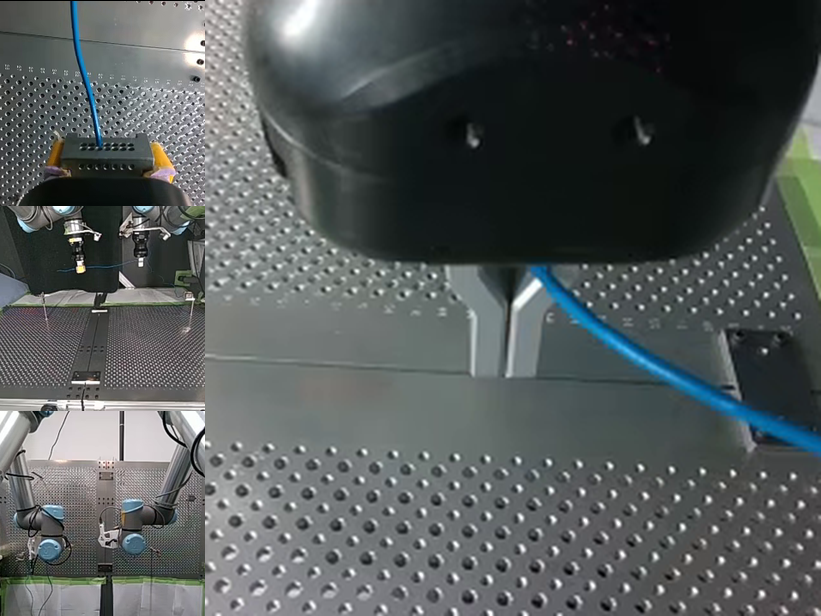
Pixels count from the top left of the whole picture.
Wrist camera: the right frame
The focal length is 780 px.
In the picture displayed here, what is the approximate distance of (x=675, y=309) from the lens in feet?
2.000

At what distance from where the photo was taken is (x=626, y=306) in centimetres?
60.6

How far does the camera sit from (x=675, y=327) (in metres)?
0.598

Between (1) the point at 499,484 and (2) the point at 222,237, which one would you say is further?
(2) the point at 222,237

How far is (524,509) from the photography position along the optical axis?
48.2 cm

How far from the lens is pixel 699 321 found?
0.605 metres

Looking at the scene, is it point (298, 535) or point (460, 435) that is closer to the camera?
point (298, 535)

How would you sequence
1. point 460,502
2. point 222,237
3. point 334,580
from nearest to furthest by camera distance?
point 334,580, point 460,502, point 222,237

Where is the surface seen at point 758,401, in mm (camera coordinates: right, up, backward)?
(168, -65, -556)

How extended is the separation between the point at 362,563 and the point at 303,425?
0.103 m

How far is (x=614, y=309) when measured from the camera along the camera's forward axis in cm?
60.2

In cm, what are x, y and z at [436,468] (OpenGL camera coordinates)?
(-4.8, -10.3, -49.4)

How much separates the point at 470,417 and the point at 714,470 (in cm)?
16.2

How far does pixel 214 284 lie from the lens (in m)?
0.568

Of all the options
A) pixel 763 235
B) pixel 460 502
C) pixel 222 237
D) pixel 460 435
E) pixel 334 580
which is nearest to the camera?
pixel 334 580

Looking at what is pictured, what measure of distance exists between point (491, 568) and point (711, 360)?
9.11 inches

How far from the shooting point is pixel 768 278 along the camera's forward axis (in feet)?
2.115

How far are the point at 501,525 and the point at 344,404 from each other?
0.132 m

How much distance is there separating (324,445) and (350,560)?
8.0cm

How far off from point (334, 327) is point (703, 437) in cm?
26.8

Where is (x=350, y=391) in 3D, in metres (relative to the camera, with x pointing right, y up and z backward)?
(-0.111, -0.057, -0.521)

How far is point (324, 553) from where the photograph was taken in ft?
1.459
